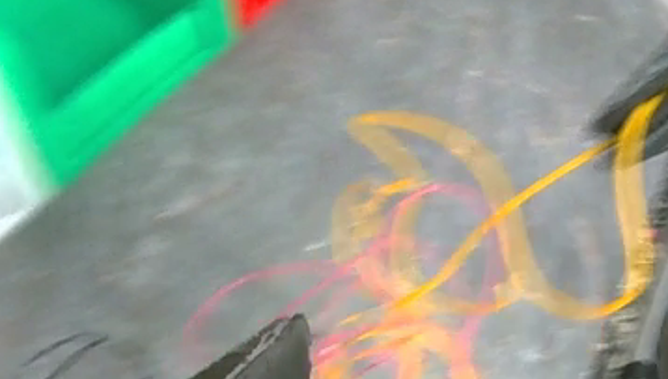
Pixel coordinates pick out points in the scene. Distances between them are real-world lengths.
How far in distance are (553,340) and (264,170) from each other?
0.203 m

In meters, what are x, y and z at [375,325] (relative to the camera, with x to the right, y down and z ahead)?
(0.023, 0.072, 0.424)

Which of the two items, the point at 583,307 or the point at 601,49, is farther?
the point at 601,49

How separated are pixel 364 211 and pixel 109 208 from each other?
132 mm

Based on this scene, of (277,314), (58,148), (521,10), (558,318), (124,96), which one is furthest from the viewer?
(521,10)

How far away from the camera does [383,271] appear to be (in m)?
0.439

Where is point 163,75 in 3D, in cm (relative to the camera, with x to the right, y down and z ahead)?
(-7.3, -5.0, 38.1)

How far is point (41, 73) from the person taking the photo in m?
0.389

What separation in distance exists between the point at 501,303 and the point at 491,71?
16.3 cm

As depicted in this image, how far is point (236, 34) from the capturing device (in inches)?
17.73

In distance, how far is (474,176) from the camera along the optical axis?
49.7 centimetres

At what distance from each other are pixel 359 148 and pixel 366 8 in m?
0.098

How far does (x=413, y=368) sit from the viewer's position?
0.426 meters

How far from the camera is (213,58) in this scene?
0.404m

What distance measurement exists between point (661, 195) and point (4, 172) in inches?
18.02

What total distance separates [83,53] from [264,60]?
3.64 inches

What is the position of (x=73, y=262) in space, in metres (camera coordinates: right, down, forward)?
(-0.108, 0.032, 0.368)

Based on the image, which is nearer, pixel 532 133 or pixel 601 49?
pixel 532 133

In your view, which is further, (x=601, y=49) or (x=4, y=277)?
(x=601, y=49)

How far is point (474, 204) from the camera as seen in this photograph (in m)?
0.488

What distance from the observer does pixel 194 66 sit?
0.396 metres

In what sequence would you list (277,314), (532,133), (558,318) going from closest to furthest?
(277,314) → (558,318) → (532,133)

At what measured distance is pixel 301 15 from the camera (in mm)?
478
